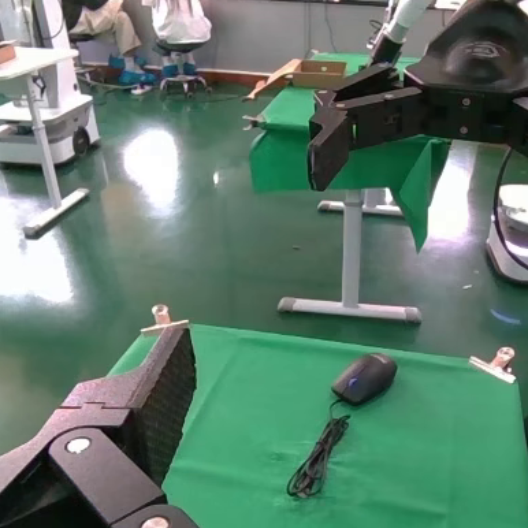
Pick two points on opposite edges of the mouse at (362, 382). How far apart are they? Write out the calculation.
True size ≈ 9.5 cm
Edge pixels: (344, 401), (389, 356)
Size in pixels = √((389 − 344)² + (401 − 356)²) = 64 px
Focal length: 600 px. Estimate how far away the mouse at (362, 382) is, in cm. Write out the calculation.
Depth = focal length × true size ÷ size in pixels = 600 × 9.5 ÷ 64 = 89.1 cm
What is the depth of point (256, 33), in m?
4.933
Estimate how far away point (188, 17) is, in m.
4.597
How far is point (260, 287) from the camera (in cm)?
239.1
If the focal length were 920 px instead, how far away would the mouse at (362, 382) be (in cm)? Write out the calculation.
Depth = focal length × true size ÷ size in pixels = 920 × 9.5 ÷ 64 = 136.6 cm
